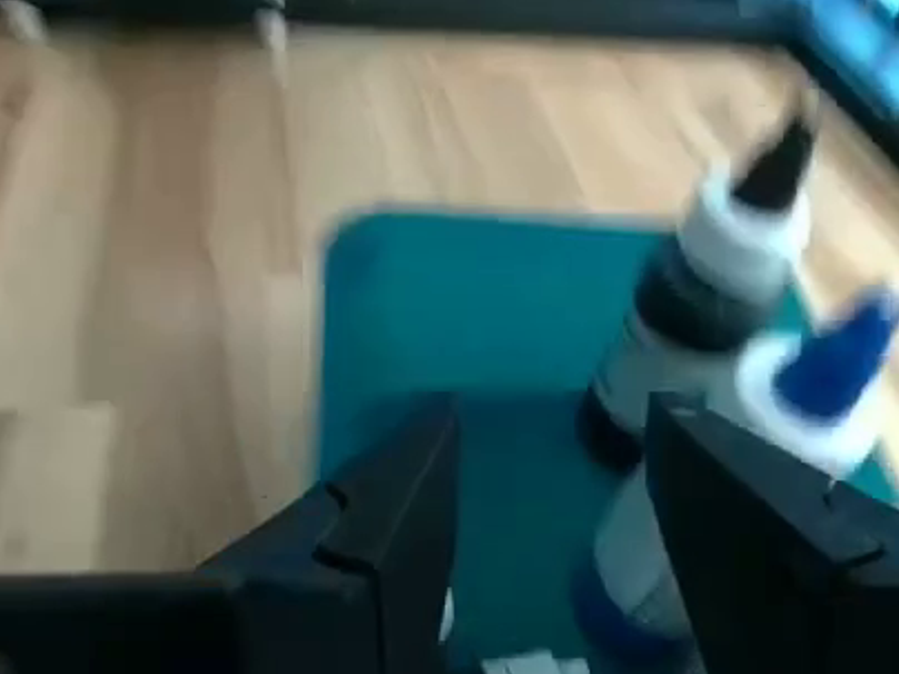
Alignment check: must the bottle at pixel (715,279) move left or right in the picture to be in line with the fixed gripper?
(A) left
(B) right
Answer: (A) left
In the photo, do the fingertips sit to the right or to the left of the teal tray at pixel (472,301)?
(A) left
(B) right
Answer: (B) right
